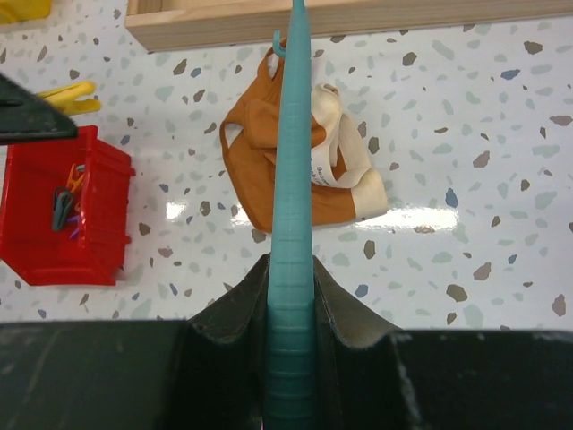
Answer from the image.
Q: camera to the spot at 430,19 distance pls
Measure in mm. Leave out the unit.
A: 401
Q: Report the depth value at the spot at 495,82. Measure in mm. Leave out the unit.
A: 388
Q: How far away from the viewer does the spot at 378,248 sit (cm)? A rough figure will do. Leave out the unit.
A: 39
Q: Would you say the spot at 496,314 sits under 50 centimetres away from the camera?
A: yes
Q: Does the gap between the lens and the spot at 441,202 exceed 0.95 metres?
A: no
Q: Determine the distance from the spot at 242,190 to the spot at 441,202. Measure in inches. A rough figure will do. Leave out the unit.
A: 9
